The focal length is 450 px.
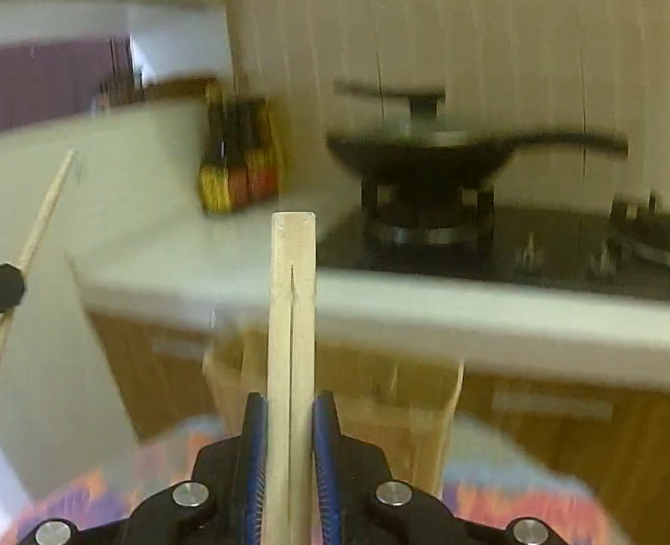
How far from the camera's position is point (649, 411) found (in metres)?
0.39

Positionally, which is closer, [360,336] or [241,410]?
[241,410]

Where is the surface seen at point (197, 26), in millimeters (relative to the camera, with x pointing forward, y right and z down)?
(982, -335, -642)

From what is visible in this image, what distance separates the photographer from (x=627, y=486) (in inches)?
17.06

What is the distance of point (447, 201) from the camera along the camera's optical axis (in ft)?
2.31

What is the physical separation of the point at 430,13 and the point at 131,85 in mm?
681

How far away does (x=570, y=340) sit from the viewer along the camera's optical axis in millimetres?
390

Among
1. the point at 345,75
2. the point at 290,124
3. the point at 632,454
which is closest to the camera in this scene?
the point at 632,454

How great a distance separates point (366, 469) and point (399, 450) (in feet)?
0.66

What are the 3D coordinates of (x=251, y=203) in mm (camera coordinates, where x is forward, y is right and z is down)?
(973, -184, -155)

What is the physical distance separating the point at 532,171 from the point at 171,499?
97.4 cm

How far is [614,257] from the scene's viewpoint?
0.55 m

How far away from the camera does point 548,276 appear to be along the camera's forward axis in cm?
50.2

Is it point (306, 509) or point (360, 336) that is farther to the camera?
point (360, 336)

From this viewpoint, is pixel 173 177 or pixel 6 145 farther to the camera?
pixel 173 177

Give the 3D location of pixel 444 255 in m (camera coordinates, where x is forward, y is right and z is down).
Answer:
(0.595, 0.150, -0.025)

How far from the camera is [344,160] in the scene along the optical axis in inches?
26.14

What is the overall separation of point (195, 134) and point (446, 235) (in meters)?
0.58

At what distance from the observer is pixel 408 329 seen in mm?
451

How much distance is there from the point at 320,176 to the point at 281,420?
98.7 centimetres

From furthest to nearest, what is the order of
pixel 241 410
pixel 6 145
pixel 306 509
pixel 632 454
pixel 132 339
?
pixel 132 339 → pixel 6 145 → pixel 632 454 → pixel 241 410 → pixel 306 509

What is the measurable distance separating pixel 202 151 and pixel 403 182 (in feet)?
1.67

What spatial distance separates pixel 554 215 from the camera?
0.75 meters
